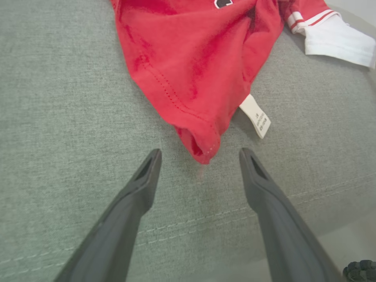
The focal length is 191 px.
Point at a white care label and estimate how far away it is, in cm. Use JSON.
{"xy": [257, 115], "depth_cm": 16.1}
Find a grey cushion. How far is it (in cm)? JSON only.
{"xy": [26, 137], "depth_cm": 11.1}
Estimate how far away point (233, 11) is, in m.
0.179
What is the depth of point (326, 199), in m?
0.171
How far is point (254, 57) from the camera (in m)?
0.186
